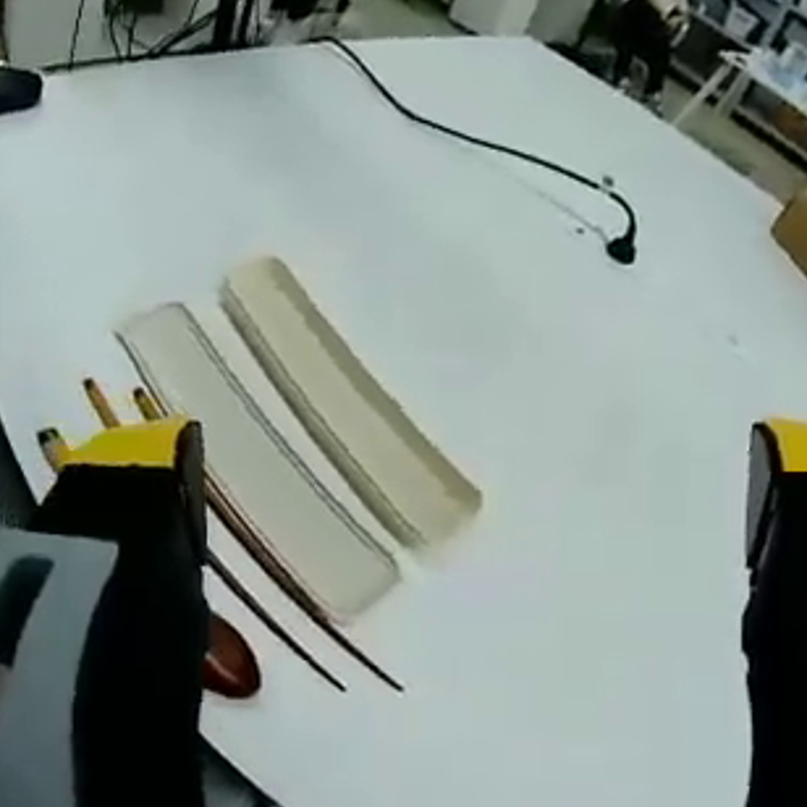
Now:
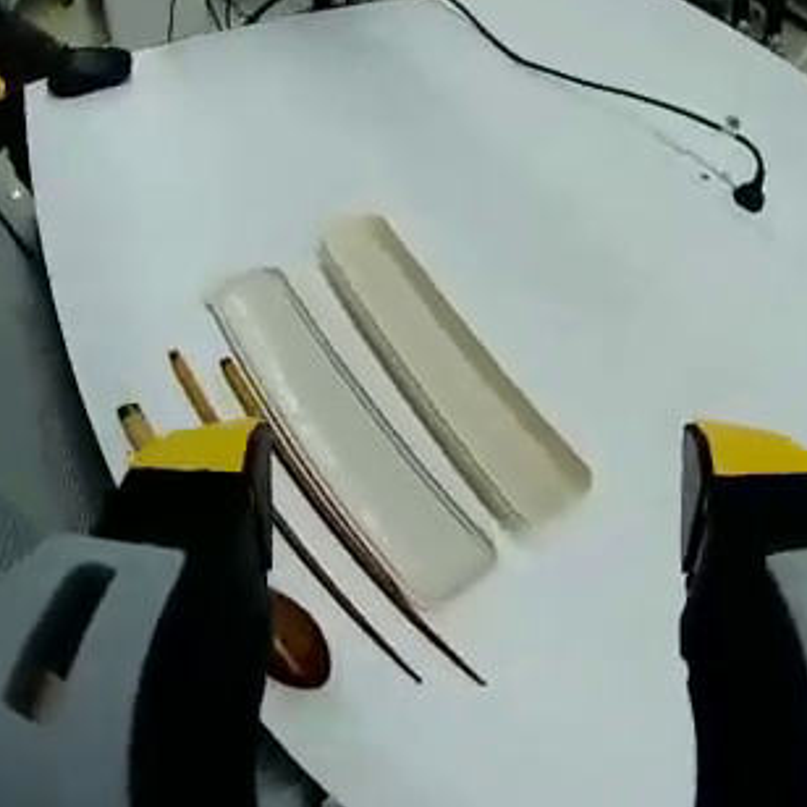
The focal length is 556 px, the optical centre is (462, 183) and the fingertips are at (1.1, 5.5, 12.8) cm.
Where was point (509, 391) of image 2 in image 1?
[402, 423]
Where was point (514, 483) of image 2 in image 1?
[412, 506]
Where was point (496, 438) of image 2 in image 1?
[392, 466]
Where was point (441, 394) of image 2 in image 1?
[340, 425]
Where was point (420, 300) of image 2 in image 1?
[316, 338]
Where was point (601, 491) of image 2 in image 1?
[490, 512]
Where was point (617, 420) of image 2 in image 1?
[501, 449]
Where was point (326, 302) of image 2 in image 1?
[229, 338]
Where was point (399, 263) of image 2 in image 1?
[295, 302]
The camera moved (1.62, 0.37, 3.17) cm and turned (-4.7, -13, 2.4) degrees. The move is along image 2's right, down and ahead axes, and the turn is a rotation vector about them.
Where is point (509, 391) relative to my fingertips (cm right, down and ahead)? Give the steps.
Same point in image 1: (402, 423)
Lens distortion: too large to triangulate
Depth by eye: about 31.3 cm
Right of the camera: about 2.8 cm
Down from the camera: about 12.4 cm
From the fingertips = (right, down, depth) - fingertips = (2.8, 12.4, 31.3) - (1.1, 5.5, 12.8) = (1.7, 6.9, 18.5) cm
Would closing now pinch that exact spot? no
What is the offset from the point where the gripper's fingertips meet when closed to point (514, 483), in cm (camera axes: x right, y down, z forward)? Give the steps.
Same point in image 1: (412, 506)
Lens distortion: too large to triangulate
Depth by eye: about 27.0 cm
Right of the camera: about 2.8 cm
Down from the camera: about 16.3 cm
From the fingertips = (right, down, depth) - fingertips = (2.8, 16.3, 27.0) - (1.1, 5.5, 12.8) = (1.7, 10.8, 14.2) cm
Would closing now pinch that exact spot? no
